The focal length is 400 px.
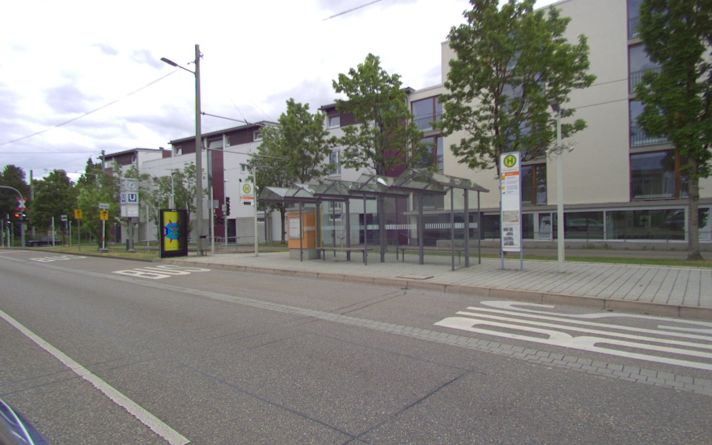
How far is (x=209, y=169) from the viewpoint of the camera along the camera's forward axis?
4094cm

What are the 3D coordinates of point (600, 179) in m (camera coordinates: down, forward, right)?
(-2.23, 21.93, 12.97)

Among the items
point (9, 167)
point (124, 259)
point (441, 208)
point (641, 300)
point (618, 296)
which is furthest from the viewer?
point (9, 167)

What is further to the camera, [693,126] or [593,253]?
[593,253]

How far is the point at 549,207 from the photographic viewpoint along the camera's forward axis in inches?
876

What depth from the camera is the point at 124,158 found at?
48242 millimetres

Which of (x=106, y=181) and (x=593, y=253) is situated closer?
(x=593, y=253)

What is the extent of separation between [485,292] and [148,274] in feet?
37.9

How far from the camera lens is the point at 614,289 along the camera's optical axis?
793 cm

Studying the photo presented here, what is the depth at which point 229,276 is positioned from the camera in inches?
501

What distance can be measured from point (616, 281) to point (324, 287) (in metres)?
6.45

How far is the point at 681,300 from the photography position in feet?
22.0

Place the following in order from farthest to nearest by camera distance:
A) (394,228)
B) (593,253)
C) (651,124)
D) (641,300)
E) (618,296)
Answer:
1. (593,253)
2. (651,124)
3. (394,228)
4. (618,296)
5. (641,300)

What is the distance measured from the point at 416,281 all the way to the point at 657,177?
20.4 m

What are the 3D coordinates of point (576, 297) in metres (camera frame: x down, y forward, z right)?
(1.31, 7.34, 3.95)

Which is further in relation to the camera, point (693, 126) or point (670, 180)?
point (670, 180)

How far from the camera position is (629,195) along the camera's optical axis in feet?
69.4

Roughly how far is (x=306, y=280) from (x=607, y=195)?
59.7 ft

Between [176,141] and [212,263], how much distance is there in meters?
32.5

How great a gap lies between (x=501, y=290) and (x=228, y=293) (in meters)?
6.27

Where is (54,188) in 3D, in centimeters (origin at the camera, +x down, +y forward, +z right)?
(-447, 5237, -4056)

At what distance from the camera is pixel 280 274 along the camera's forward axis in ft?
40.9

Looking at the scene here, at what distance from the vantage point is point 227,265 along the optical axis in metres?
14.5
